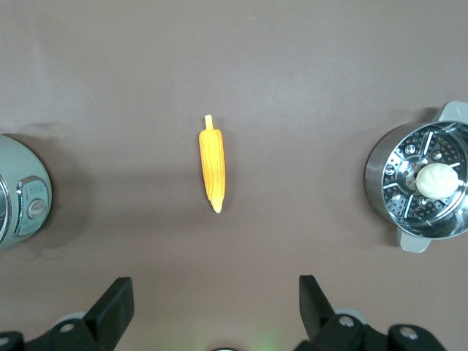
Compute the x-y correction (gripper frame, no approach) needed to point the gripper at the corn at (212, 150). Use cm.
left: 3.3 and up: 6.5

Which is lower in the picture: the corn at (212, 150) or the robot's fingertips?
the robot's fingertips

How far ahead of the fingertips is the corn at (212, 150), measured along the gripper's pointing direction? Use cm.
42.7

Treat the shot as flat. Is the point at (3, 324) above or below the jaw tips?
below

